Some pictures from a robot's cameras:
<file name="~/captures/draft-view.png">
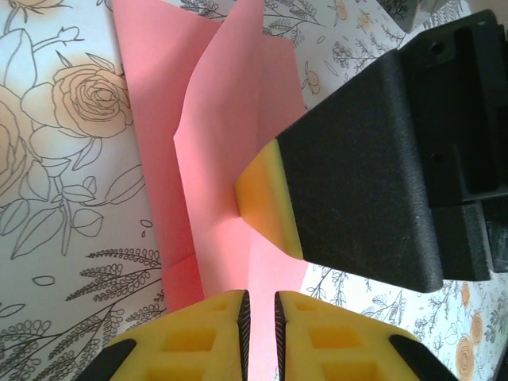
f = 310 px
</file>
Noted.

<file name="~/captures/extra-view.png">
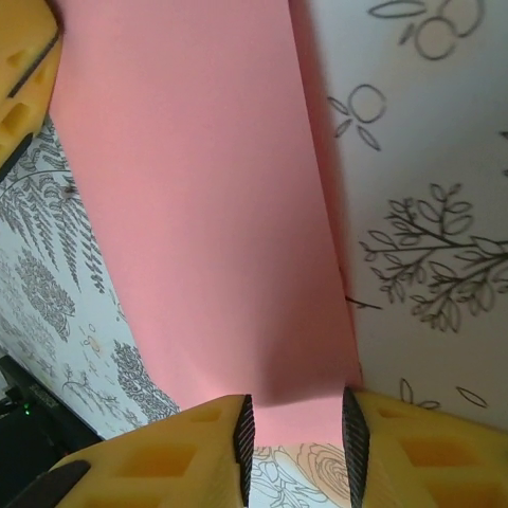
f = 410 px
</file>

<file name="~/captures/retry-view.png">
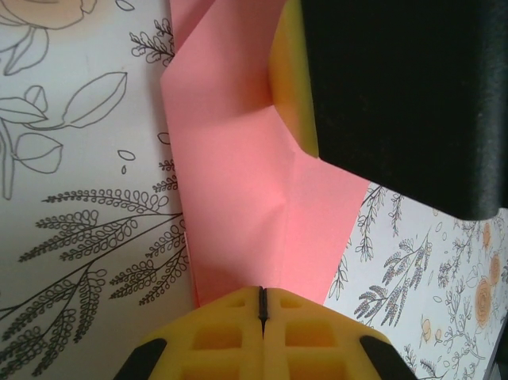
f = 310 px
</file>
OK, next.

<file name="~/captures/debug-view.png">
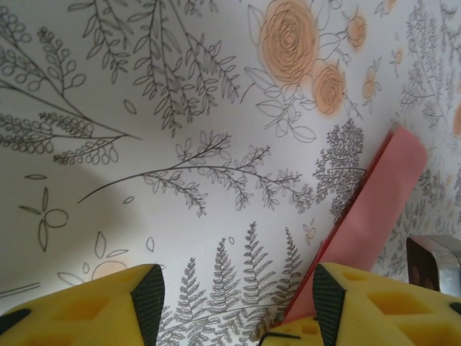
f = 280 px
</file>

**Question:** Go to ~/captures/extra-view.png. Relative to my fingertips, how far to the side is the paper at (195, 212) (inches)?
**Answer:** 0.9 inches to the left

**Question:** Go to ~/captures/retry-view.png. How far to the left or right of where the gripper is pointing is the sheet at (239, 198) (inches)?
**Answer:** 0.3 inches to the left

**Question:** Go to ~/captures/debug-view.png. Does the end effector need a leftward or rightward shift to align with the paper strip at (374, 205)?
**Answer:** Right

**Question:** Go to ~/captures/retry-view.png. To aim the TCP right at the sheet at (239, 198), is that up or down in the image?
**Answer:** Up

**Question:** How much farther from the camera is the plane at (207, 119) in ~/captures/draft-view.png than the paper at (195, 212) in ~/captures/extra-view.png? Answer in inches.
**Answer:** 1.2 inches

